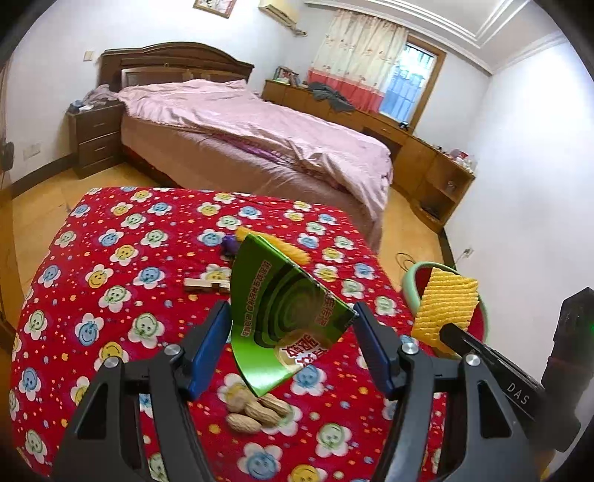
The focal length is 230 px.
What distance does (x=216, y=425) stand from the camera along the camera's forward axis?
144 mm

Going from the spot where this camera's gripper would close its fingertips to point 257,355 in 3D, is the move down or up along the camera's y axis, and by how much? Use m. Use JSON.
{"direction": "down", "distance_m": 0.018}

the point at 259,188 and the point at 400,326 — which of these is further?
the point at 259,188

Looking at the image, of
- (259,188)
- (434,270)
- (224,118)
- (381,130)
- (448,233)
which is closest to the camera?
(434,270)

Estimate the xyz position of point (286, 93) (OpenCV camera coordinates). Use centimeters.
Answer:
(-12.3, -231.3, 291.9)

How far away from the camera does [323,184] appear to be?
0.90 meters

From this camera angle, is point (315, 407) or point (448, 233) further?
point (448, 233)

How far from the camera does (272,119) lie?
1437 millimetres

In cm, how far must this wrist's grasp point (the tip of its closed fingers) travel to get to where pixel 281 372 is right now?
4.5

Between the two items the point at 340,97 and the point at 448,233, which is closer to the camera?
the point at 448,233

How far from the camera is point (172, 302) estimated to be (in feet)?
0.74

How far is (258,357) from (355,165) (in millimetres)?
914

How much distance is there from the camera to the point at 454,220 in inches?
76.79

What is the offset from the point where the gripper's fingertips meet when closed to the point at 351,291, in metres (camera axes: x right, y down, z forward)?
(0.085, 0.034, 0.198)

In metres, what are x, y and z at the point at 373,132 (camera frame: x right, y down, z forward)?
(1.078, -1.552, 2.728)

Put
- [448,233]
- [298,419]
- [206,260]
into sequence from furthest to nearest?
[448,233]
[206,260]
[298,419]

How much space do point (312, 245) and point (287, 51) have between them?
406.0 centimetres

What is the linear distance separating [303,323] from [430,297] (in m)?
0.15

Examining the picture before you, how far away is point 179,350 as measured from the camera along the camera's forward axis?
6.8 centimetres

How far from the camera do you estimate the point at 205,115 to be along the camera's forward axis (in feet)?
3.61

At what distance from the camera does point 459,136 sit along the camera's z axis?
7.785 feet

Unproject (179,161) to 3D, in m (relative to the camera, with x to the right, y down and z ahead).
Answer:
(-0.635, -0.464, 1.089)

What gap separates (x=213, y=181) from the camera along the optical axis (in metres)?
1.05

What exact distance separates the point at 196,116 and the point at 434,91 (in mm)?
3245

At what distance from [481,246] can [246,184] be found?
166.8 centimetres

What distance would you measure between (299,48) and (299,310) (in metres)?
4.20

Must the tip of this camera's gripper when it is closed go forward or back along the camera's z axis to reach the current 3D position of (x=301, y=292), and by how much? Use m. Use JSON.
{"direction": "back", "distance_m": 0.027}
